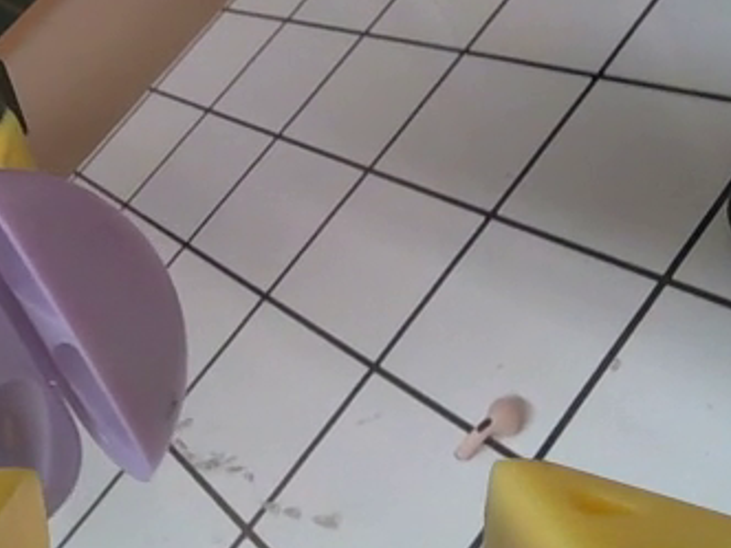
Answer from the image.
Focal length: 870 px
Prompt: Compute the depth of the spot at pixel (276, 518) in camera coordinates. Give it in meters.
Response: It's 0.424 m away.

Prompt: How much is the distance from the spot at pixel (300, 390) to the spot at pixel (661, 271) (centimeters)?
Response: About 18.4 cm, straight-line.

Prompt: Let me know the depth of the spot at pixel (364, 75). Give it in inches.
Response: Depth: 23.4 in.

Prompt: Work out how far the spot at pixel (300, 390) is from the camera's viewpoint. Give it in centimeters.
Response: Roughly 46.1 cm from the viewpoint.

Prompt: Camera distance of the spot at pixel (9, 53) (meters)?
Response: Looks like 0.725 m.

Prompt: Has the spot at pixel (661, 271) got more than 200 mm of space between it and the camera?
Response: yes

